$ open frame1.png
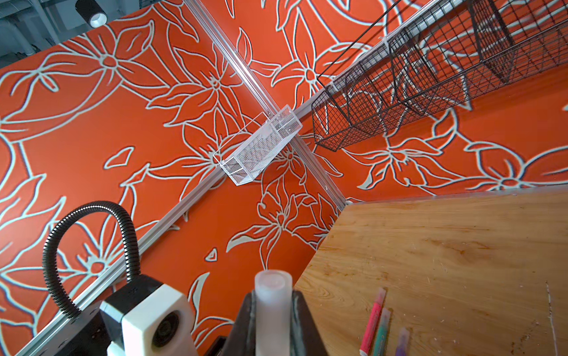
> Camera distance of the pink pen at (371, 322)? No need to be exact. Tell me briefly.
The pink pen at (371, 322) sits about 47 cm away.
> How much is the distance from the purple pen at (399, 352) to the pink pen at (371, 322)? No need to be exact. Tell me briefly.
Roughly 7 cm in a straight line.
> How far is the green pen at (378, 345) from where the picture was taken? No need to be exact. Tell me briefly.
I'd estimate 43 cm.
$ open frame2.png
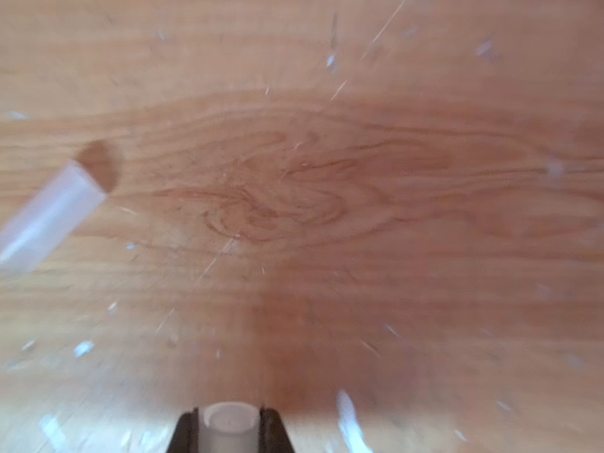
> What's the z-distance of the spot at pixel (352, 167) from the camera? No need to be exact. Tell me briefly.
Estimated at 13 cm.
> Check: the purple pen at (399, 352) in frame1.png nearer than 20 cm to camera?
no
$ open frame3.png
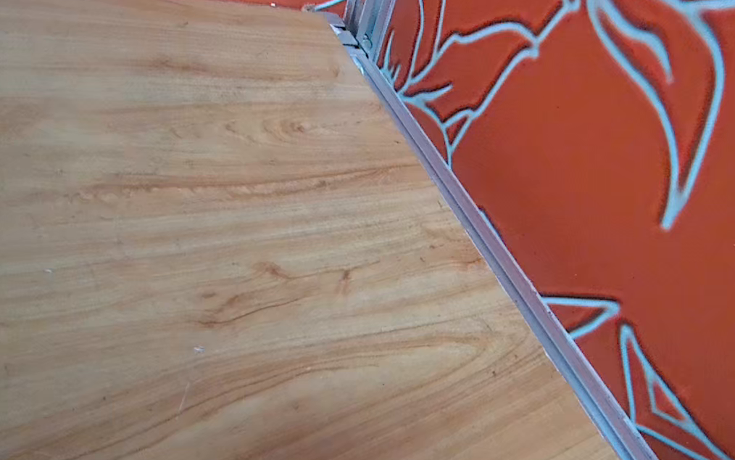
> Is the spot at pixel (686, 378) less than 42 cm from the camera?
yes
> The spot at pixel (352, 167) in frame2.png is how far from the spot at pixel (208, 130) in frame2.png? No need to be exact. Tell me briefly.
Looks like 5 cm.
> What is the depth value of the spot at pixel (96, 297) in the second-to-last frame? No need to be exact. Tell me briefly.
The camera is 12 cm from the spot at pixel (96, 297) in the second-to-last frame.
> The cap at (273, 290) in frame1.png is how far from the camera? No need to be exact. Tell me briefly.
Roughly 9 cm.
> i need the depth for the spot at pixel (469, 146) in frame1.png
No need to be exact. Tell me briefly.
I'd say 52 cm.
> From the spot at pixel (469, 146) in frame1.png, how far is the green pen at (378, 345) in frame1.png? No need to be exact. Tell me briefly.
About 44 cm apart.
